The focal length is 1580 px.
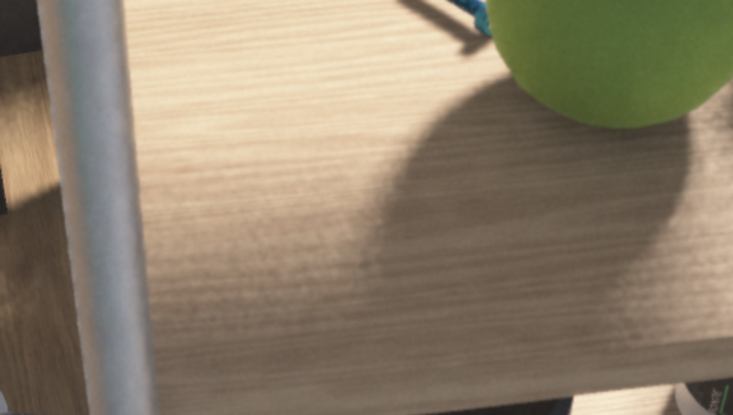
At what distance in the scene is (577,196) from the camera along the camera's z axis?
0.441 meters

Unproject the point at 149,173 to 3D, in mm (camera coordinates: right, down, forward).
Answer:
(-61, -10, 443)

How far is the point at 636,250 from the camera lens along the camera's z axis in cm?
42.5

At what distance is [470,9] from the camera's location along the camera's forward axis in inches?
19.56

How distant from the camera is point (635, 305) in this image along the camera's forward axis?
0.410 metres

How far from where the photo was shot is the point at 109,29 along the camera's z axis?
0.977 ft

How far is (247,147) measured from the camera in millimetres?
453

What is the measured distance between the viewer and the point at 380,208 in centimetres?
43.5

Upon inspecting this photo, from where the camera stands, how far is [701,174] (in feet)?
1.475

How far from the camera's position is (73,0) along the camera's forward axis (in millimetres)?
290
